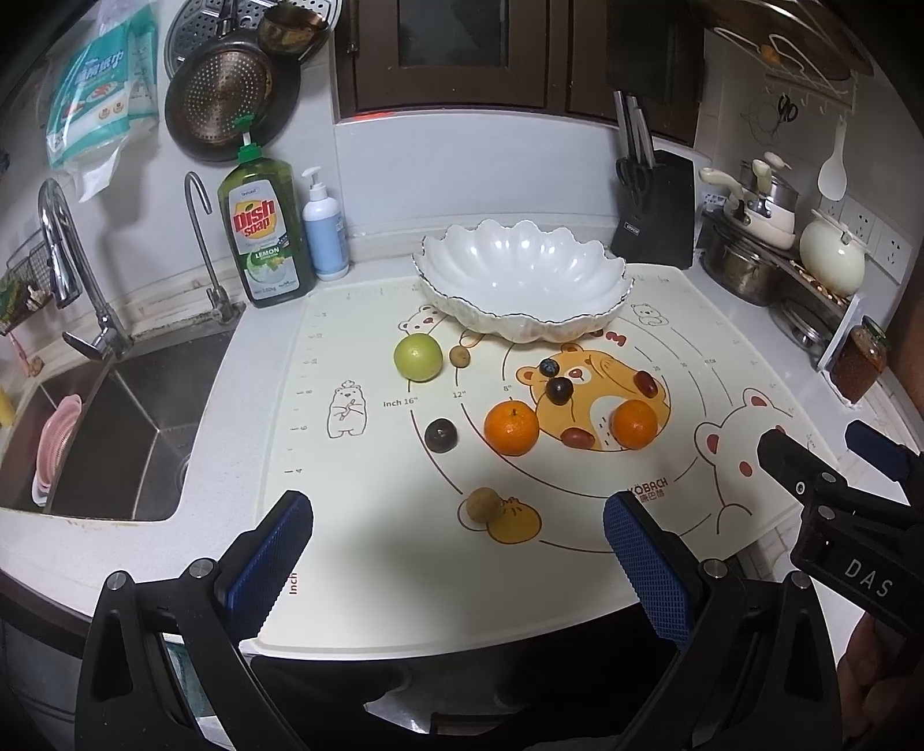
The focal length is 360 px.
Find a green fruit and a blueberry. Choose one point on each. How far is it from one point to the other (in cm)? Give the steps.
Green fruit: at (418, 356), depth ≈ 34.1 cm
Blueberry: at (559, 389), depth ≈ 33.3 cm
Difference across the image ≈ 14.0 cm
Depth difference = 34.1 − 33.3 = 0.8 cm
Distance = √(difference across the image² + depth difference²) = √(14.0² + 0.8²) = 14.0 cm
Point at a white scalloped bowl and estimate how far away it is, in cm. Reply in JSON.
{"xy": [521, 282], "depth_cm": 50.3}
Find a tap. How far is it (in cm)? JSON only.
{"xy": [223, 311], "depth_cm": 47.3}
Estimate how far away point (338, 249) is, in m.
0.50
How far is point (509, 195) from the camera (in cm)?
55.5
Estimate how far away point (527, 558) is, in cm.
24.0
